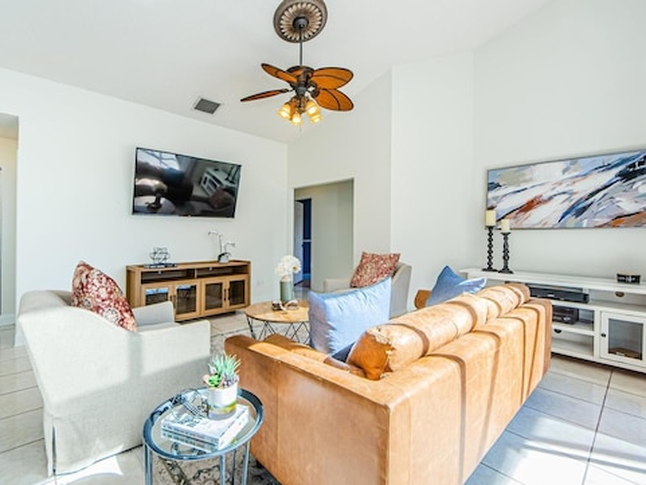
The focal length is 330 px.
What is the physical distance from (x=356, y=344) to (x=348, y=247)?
5216 millimetres

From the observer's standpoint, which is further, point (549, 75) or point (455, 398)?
point (549, 75)

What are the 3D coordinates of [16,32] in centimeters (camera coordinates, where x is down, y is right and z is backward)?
(-182, -268, -267)

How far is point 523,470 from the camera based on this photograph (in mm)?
1676

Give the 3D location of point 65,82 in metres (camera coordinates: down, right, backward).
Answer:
(-1.73, -2.81, -3.36)

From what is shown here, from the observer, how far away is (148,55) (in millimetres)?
3279

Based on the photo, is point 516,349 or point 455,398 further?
point 516,349

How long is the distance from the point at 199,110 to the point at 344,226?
3.34m

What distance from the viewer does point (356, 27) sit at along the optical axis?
3.49 meters

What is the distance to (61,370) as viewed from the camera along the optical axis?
1414 mm

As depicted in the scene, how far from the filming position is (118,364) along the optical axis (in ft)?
5.22

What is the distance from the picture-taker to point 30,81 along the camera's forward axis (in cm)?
316

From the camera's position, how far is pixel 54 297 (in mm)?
1670

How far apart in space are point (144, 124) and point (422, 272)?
13.2 ft

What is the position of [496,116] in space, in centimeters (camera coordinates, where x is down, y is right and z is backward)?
(-146, 199, -408)

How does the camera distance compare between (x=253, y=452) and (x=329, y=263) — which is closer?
(x=253, y=452)

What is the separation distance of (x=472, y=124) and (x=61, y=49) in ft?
14.8

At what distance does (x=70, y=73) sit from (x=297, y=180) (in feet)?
10.8

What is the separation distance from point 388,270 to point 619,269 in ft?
6.83

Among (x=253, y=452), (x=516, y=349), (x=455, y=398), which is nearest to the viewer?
(x=455, y=398)

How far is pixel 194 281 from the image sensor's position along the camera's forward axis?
13.4 ft

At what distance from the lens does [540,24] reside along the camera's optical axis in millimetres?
3771

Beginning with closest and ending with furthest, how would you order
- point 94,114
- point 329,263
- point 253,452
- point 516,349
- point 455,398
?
point 455,398 → point 253,452 → point 516,349 → point 94,114 → point 329,263
